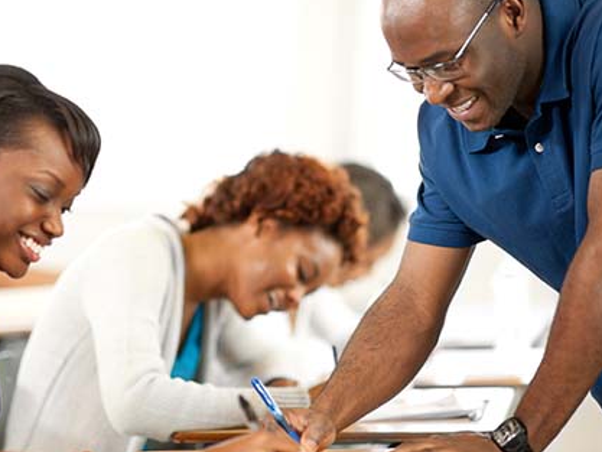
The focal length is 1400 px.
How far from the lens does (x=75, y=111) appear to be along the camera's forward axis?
6.40 ft

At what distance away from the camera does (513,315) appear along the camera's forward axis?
13.8 ft

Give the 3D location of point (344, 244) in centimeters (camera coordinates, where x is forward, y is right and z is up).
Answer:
(339, 10, -5)

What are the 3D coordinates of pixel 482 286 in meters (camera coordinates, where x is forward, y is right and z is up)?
(6.06, 0.78, -0.26)

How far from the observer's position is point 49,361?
302 centimetres

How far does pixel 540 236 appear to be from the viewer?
2.03 metres

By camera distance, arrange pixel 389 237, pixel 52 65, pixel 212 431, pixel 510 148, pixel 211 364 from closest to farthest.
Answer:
pixel 510 148 → pixel 212 431 → pixel 211 364 → pixel 389 237 → pixel 52 65

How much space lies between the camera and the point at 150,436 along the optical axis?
2.87 meters

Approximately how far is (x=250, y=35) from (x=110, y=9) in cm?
67

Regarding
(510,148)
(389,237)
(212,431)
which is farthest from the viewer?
(389,237)

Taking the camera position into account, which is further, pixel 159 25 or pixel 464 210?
pixel 159 25

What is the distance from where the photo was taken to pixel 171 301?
308 centimetres

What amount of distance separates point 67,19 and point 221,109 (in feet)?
2.72

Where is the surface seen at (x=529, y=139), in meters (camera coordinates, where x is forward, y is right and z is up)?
(1.96, 0.32, 0.12)

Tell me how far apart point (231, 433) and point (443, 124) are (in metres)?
0.89

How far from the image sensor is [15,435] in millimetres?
3005

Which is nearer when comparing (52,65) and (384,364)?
(384,364)

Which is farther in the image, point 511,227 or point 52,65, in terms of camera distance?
point 52,65

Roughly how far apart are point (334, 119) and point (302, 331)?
2.35m

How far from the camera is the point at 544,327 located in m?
4.59

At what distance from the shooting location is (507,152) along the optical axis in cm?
201

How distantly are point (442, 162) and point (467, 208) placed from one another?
79 mm

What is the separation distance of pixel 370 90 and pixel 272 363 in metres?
3.10
